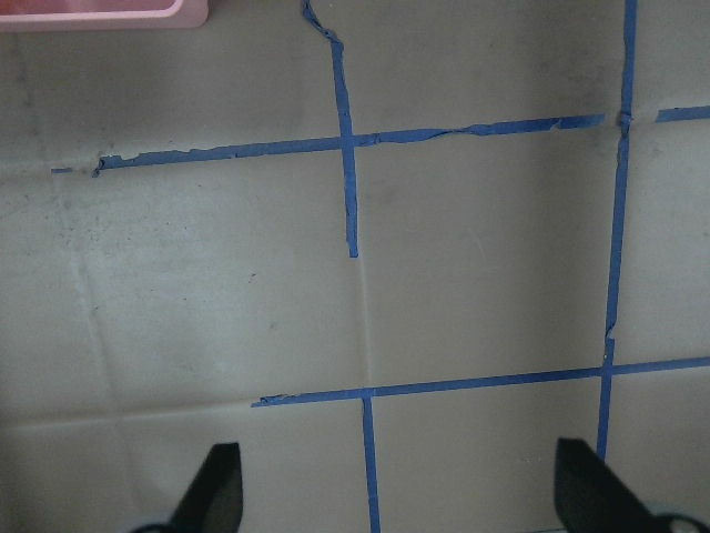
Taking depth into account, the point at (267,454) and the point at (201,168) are 291 millimeters apart.
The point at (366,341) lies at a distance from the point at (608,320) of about 233 millimeters.
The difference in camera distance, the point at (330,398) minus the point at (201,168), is 69 millimeters.
